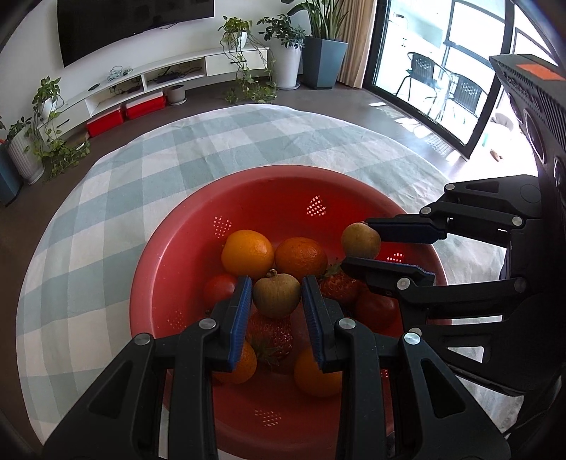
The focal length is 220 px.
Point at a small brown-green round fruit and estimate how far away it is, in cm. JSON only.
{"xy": [276, 293], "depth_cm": 11.6}
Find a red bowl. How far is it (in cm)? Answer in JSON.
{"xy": [258, 195], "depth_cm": 16.8}
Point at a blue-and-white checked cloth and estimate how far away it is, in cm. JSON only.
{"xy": [230, 134], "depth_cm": 30.3}
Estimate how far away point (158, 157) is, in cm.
26.7
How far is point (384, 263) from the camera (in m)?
0.11
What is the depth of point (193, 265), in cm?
14.5
